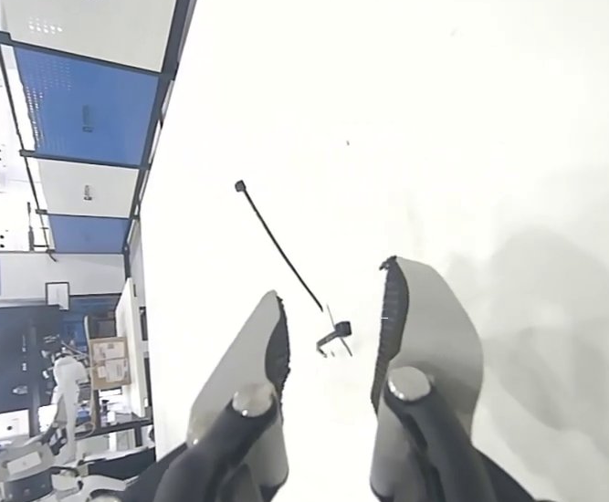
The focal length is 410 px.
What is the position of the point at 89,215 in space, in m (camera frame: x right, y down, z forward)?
(-1.754, -0.256, 3.732)

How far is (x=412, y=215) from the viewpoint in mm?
166

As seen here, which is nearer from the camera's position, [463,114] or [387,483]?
[387,483]

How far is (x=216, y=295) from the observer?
45.7 cm

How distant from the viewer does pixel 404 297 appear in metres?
0.10

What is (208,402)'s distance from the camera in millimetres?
88

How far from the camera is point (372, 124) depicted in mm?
195

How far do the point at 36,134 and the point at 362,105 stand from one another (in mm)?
3202

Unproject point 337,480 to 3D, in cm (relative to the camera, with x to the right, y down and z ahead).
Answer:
(2.0, 13.4, 22.1)

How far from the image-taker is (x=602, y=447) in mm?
91

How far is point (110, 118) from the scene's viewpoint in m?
2.82

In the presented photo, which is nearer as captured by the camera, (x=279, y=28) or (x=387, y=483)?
(x=387, y=483)

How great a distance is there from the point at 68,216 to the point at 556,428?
4.10m

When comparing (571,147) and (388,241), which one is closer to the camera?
(571,147)

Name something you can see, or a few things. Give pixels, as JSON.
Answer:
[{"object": "zip tie", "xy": [280, 242]}]

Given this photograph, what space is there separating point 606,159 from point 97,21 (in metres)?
2.65

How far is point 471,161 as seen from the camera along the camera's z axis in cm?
13.7

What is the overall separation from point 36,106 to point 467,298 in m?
3.09
